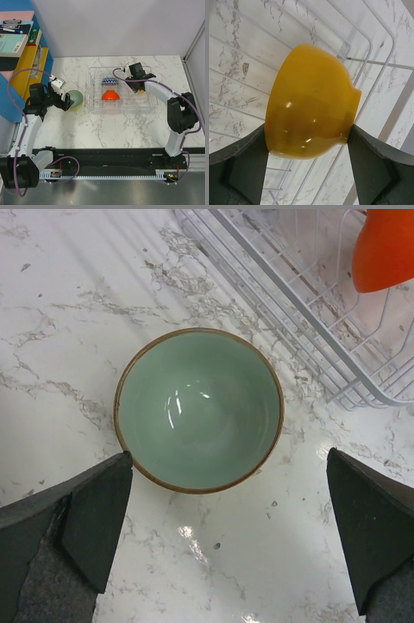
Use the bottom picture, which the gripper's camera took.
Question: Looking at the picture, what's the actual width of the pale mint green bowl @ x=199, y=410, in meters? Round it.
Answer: around 0.12 m

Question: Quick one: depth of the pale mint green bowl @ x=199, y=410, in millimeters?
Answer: around 287 mm

